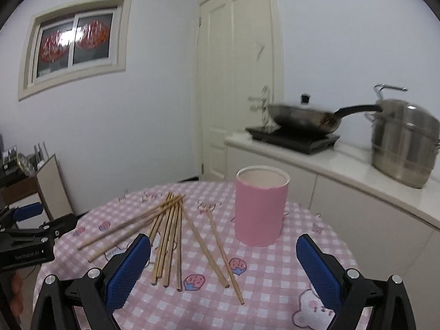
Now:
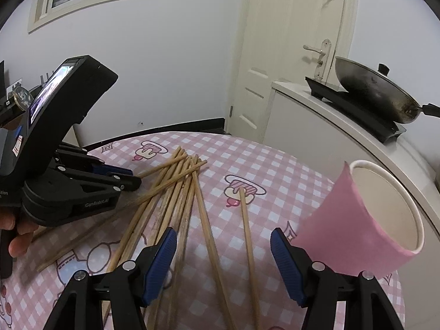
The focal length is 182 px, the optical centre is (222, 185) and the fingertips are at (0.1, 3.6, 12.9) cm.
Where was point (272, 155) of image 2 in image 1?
[225, 186]
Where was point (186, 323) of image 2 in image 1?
[186, 261]
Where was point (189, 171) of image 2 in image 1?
[176, 201]
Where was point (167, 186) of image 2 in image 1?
[166, 209]
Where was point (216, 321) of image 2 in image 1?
[202, 258]
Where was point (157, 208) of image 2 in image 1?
[163, 220]
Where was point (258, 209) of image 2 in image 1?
[217, 211]
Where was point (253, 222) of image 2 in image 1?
[215, 217]
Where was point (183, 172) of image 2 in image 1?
[173, 202]
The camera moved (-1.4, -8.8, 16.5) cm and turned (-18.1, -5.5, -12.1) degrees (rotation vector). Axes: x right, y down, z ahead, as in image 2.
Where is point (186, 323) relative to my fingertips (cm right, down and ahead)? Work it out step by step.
Same point in image 1: (186, 261)
Lens distortion: too large to triangulate
Depth ≈ 11.0 cm
Right of the camera ≈ -2.8 cm
Down from the camera ≈ 10.8 cm
From the fingertips = (right, down, depth) - fingertips = (-2.8, 10.8, 11.0) - (0.1, 3.6, 12.9) = (-2.9, 7.2, -1.9) cm
Would the fingertips close on that exact spot? no
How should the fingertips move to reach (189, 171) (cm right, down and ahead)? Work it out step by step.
Same point in image 1: (176, 201)
Lens distortion: small
Corrected for the turn = (176, 201) rotated by (18.1, 5.5, 12.1) degrees = (197, 135)
Parallax in y = 135 - 171 = -36 px
Pixels from centre = 135 - 185 = -50 px
Depth = (focal length · move down - pixels from centre · move ahead) / parallax = (182 · (-8.8) - (-50) · 16.5) / (-36) = (-1601.6 - (-825)) / (-36) = -776.6 / (-36) = 21.6 cm
Right of the camera = (x - centre x) · depth / focal length = (189 - 222) · 21.6 / 182 = -3.9 cm
Down from the camera = (y - centre y) · depth / focal length = (171 - 185) · 21.6 / 182 = -1.7 cm
From the fingertips = (right, down, depth) - fingertips = (-3.9, -1.7, 21.6) - (0.1, 3.6, 12.9) = (-4.0, -5.3, 8.7) cm
Would the fingertips close on that exact spot? no
